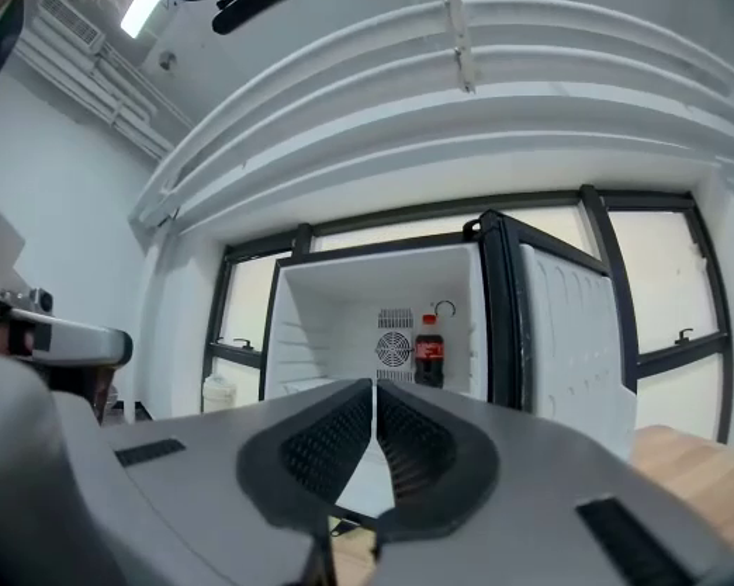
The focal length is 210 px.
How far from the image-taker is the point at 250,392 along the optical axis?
1.288 m

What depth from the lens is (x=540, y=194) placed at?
0.807 m

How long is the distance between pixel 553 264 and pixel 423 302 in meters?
0.289

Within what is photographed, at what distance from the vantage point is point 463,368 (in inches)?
16.16

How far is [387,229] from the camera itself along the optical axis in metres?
1.162

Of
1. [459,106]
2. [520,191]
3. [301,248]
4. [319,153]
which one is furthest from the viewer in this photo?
[301,248]

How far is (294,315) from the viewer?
17.60 inches

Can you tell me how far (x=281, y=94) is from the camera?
27.04 inches

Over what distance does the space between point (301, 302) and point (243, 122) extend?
1.073 m

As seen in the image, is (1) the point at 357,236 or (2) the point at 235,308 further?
(2) the point at 235,308

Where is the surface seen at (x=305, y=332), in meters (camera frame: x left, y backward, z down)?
(0.139, -0.475, 0.090)

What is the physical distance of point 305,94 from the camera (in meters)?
0.693

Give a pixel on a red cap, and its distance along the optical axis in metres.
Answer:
(429, 321), 0.444 metres

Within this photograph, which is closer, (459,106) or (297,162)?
(459,106)

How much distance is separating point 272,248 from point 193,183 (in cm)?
74.0

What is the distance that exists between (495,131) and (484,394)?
1049 mm

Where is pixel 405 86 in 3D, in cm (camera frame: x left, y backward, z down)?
(-13.9, -59.6, -79.1)

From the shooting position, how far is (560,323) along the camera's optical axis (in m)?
0.217
